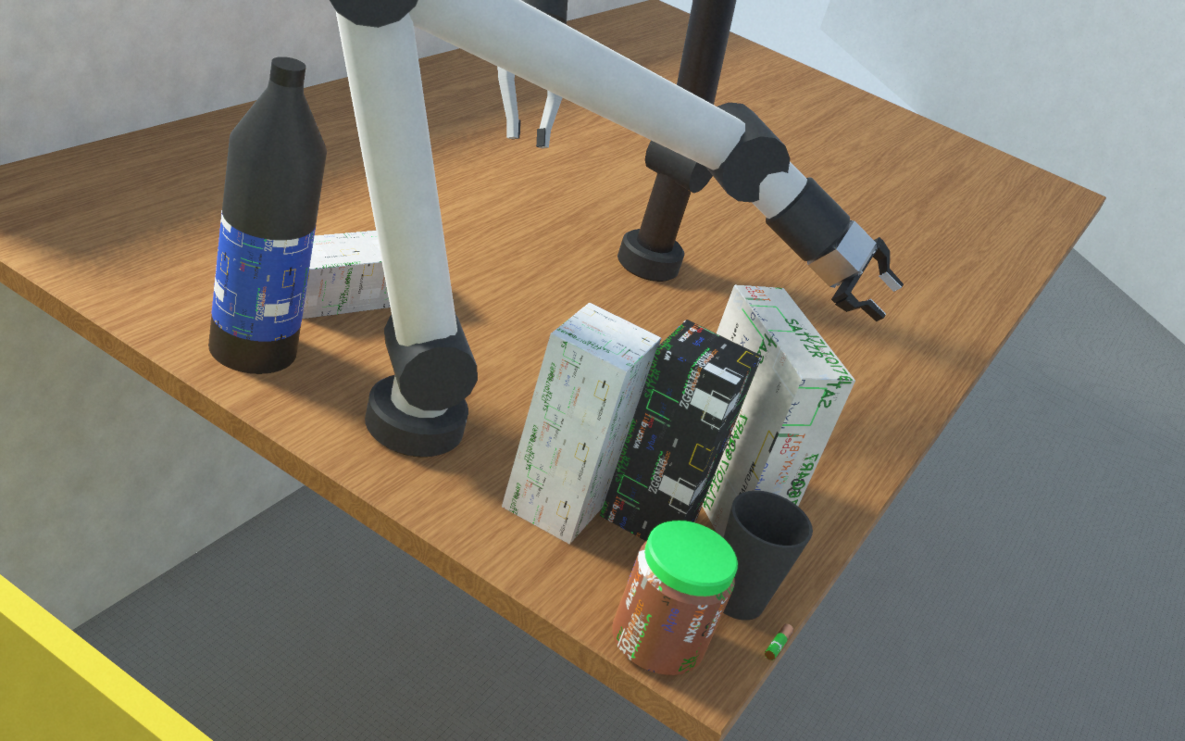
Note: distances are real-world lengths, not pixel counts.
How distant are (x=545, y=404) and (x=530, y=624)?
0.192m

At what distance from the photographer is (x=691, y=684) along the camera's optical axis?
1021mm

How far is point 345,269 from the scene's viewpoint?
131.1 centimetres

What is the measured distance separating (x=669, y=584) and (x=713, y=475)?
218 mm

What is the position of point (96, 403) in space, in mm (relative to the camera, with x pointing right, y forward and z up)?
(-719, 1765, -48)

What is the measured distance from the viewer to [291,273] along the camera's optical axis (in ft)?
3.832

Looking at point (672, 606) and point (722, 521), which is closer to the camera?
point (672, 606)

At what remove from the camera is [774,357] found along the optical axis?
1.107 meters

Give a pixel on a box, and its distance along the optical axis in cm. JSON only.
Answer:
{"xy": [579, 420], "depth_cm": 106.4}

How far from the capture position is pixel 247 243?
1.136 metres

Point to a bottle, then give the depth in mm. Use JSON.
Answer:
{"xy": [268, 227], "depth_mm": 1126}

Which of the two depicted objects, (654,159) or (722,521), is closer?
(722,521)

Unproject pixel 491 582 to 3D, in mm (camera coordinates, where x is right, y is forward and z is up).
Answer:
(-89, 1062, -185)

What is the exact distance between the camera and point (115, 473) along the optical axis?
74.03 inches

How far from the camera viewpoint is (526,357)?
1.368 m

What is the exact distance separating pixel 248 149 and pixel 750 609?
61.2 cm

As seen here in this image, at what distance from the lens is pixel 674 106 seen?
3.759ft

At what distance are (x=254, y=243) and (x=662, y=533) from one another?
0.470m

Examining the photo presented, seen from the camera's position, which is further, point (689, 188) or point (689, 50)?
point (689, 188)
